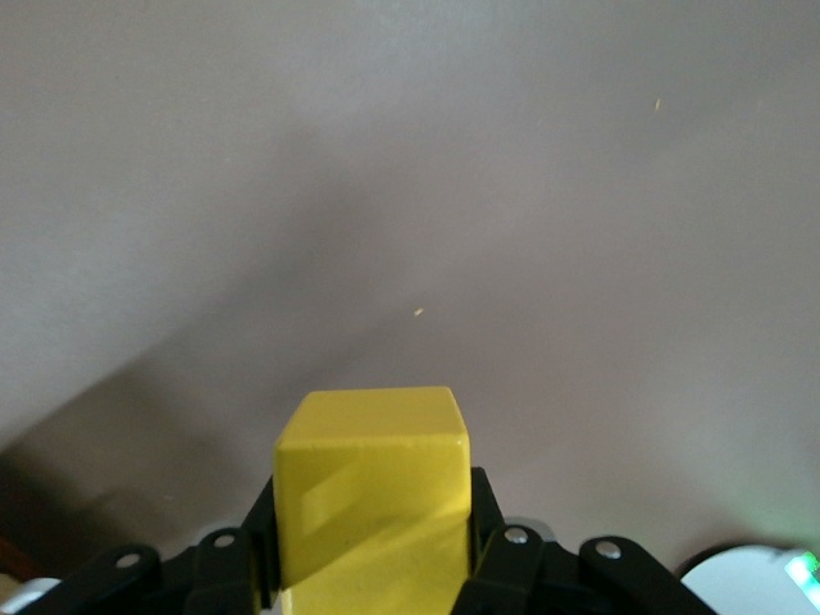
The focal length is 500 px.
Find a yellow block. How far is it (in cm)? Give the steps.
Position in the image: (372, 464)
Opposite edges: (276, 505), (469, 500)
Size in pixels = sqrt((469 - 276)**2 + (505 - 500)**2) = 193 px
Actual size ~ 4.9 cm
Depth = focal length * actual size / size in pixels = 500 * 4.9 / 193 = 12.7 cm
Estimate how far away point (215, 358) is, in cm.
43.0
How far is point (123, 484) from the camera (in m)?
0.477
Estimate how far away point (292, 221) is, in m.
0.388
